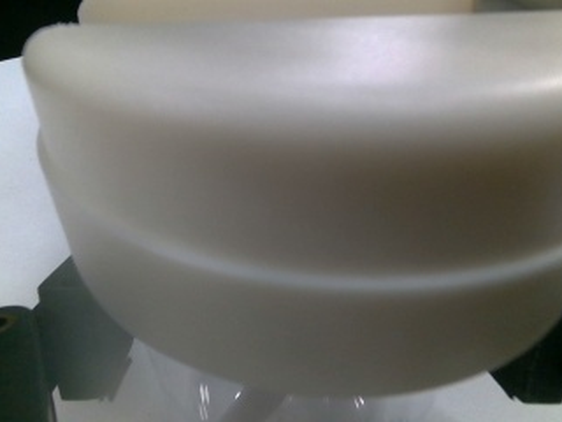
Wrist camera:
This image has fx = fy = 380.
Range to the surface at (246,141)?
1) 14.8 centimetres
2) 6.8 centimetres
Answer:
2)
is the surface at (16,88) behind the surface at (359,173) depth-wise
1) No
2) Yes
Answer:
2)
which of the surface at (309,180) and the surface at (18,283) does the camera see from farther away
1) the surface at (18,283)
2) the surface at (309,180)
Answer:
1)
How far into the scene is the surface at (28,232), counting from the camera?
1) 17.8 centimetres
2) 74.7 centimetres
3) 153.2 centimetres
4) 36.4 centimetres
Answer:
1)
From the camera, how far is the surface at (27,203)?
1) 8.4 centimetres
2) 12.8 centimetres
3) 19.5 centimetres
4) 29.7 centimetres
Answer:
3)
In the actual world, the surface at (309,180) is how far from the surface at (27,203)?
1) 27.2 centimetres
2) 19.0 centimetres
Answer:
2)
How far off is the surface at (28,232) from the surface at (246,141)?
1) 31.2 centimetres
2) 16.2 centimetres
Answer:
2)
